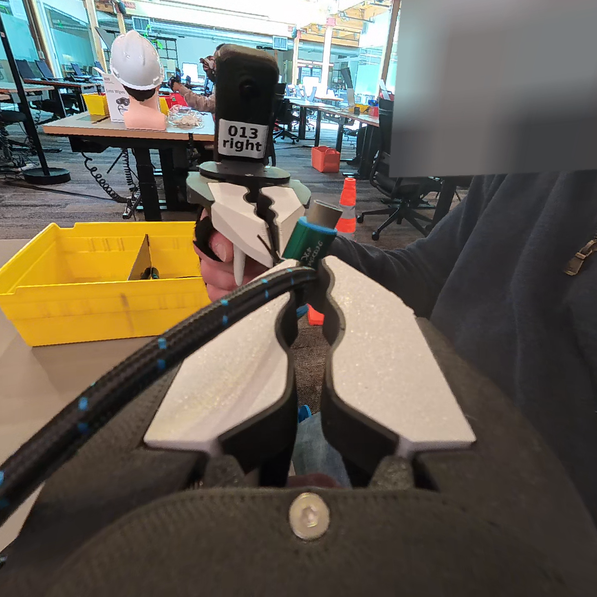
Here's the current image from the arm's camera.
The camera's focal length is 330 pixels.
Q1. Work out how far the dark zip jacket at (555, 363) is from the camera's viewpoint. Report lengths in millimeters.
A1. Around 234 mm.

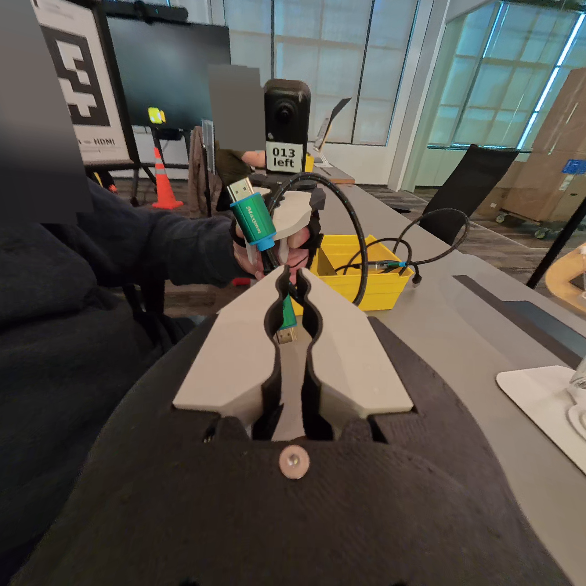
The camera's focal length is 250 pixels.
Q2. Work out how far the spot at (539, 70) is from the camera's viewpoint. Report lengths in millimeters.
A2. Around 4059 mm.

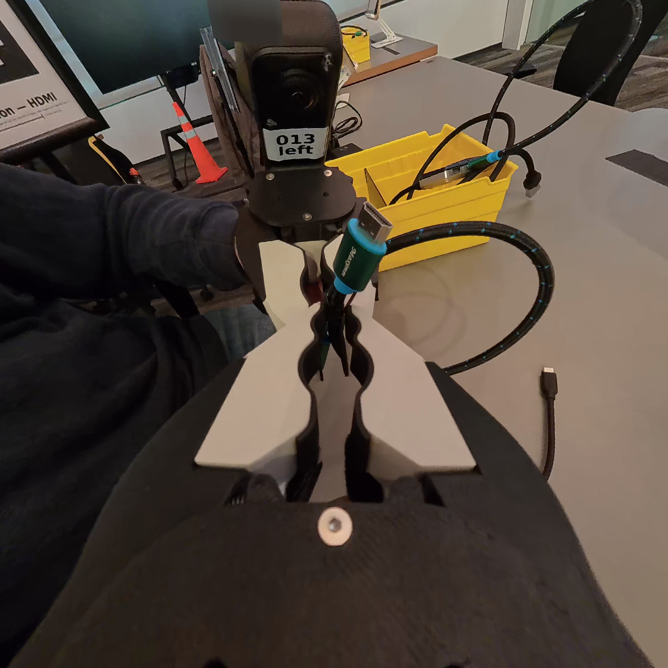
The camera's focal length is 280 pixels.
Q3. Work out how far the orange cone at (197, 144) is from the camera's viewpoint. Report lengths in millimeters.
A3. Around 2952 mm.

